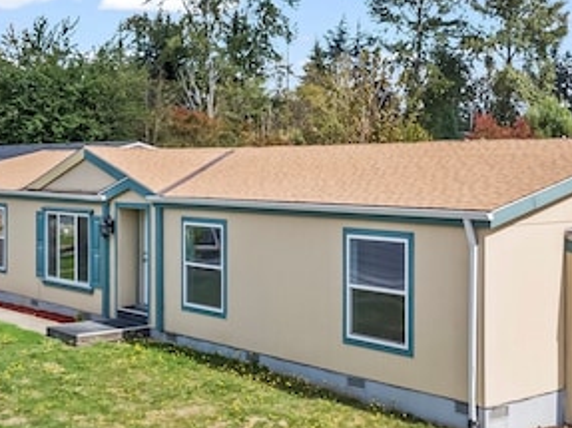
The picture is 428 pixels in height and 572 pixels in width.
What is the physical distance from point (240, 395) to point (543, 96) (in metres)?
37.3

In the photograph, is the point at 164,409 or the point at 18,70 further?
the point at 18,70

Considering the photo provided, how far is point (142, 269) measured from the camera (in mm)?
15571

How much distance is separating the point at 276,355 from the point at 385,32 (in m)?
39.1

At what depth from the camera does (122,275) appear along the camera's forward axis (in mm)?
15672

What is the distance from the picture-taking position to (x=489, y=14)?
157 ft

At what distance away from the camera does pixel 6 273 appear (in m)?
18.7

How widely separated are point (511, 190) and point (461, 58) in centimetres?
4010

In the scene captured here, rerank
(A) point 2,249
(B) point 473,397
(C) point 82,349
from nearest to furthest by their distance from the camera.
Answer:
(B) point 473,397
(C) point 82,349
(A) point 2,249

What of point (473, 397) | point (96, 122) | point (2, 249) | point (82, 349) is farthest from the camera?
point (96, 122)

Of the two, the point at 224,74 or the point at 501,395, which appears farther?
the point at 224,74

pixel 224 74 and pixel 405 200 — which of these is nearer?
pixel 405 200

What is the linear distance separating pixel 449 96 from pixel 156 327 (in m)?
37.2

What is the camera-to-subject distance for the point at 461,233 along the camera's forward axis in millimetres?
9803

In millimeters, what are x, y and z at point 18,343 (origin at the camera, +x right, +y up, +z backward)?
(-4328, -2102, -14157)

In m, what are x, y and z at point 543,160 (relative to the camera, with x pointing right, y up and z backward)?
(3.27, 0.68, -11.11)

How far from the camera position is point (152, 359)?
43.0ft

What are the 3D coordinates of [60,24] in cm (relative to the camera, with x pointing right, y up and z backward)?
(-1405, 1181, -5488)

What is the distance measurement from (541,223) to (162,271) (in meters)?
6.69

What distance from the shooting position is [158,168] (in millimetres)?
16341

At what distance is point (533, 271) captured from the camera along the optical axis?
32.4 ft

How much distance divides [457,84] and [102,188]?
35939 mm

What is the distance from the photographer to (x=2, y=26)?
5370 cm
